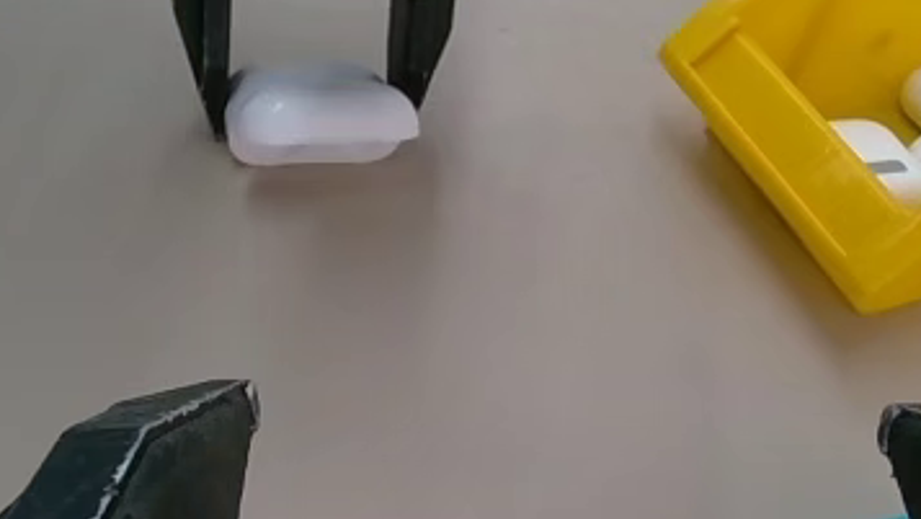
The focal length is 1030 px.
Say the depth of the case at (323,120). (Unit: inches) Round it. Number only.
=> 12
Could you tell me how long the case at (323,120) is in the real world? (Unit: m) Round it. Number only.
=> 0.06
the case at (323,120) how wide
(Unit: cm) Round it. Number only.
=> 3
